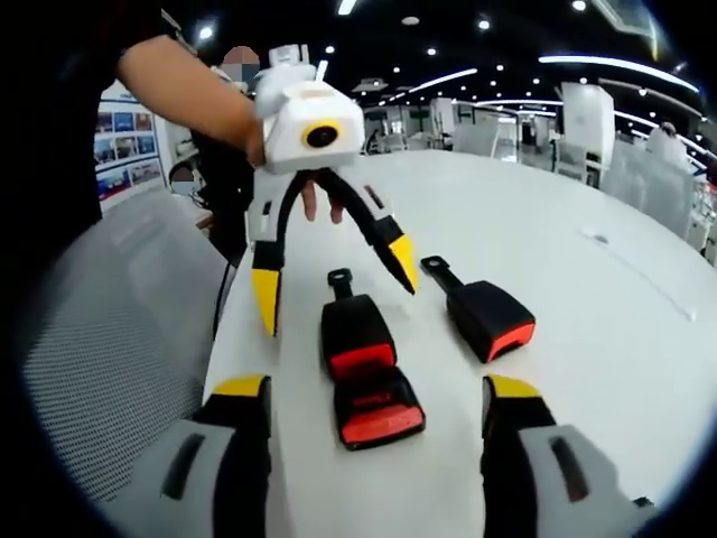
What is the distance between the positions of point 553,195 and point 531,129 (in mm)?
5857

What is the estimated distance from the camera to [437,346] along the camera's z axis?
0.176 m

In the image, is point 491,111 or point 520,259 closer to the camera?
point 520,259

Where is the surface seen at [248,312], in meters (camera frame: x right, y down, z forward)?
(-0.132, 0.041, 0.244)

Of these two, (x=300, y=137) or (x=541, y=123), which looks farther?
(x=541, y=123)

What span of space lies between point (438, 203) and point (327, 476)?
481 millimetres

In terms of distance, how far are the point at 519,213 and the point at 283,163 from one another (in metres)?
0.429

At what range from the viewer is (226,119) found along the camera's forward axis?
167mm

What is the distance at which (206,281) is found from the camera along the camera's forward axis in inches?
10.68

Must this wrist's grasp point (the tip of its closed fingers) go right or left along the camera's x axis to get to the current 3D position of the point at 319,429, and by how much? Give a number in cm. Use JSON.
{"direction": "left", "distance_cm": 3.4}

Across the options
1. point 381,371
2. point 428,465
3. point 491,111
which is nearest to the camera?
point 428,465

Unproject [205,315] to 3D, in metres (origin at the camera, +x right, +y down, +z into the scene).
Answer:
(-0.196, 0.049, 0.241)

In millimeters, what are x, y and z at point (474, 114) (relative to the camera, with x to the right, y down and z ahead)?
(2812, -4147, 4591)

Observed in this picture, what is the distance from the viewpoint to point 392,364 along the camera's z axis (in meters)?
0.150

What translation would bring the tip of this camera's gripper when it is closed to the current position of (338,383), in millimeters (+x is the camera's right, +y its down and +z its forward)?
(-21, 7, 13)

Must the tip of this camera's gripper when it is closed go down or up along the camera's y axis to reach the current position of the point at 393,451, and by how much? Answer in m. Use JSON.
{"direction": "down", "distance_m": 0.043}

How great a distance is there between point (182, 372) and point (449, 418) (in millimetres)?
238

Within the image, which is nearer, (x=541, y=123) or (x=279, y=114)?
(x=279, y=114)

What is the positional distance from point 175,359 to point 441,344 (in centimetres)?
25.1

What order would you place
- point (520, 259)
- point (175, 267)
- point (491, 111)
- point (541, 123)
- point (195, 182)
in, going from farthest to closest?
point (491, 111), point (541, 123), point (195, 182), point (520, 259), point (175, 267)

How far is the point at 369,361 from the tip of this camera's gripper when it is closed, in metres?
0.023

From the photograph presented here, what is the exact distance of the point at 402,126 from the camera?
5.152m

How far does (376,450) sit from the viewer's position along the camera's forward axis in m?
0.115

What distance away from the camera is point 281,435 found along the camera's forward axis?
12.7cm

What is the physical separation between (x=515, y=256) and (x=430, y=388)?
0.219 metres

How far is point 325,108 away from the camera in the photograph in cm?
11.6

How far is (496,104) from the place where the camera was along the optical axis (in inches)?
165.58
